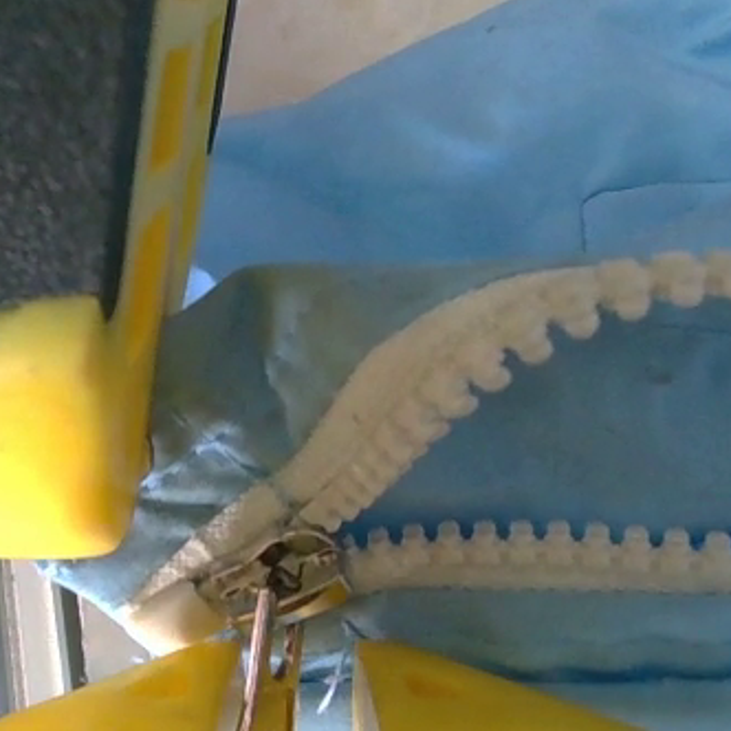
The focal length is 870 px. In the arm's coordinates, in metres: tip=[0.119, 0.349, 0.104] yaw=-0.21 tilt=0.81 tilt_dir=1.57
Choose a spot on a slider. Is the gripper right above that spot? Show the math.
Slider: pixel (276, 580)
Where the gripper would land: (300, 684)
Gap right in the image ~ -0.001 m
Gap up in the image ~ 0.011 m
Image right, in the arm's axes = (cos(yaw), sin(yaw)) = (cos(-0.21), sin(-0.21)) = (0.978, -0.208)
Image up, in the arm's axes = (-sin(yaw), cos(yaw)) = (0.208, 0.978)
Move = gap right * image right + gap up * image up = -0.001 * (0.978, -0.208) + 0.011 * (0.208, 0.978) = (0.001, 0.011) m
Target = tip + move = (0.119, 0.349) + (0.001, 0.011) = (0.120, 0.360) m
Length of the move = sqrt(0.001**2 + 0.011**2) = 0.011 m
Lined up (within 0.02 m)? 0.011 < 0.02, so yes
